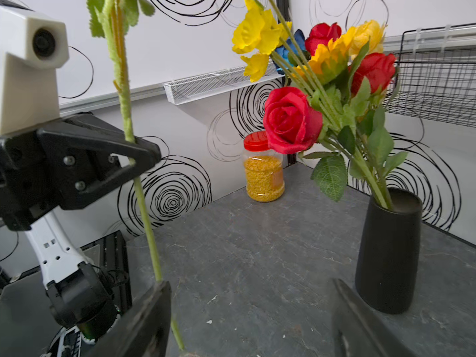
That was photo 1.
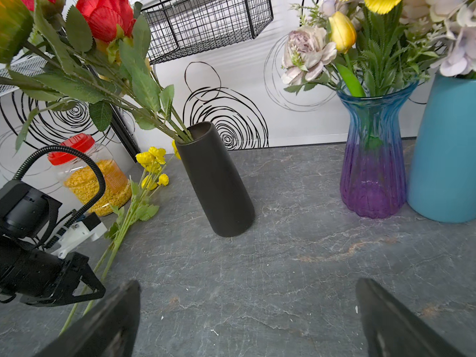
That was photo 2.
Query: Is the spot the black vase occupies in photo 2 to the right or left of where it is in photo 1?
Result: left
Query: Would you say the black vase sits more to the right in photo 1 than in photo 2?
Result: yes
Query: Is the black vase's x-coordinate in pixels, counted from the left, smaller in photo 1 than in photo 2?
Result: no
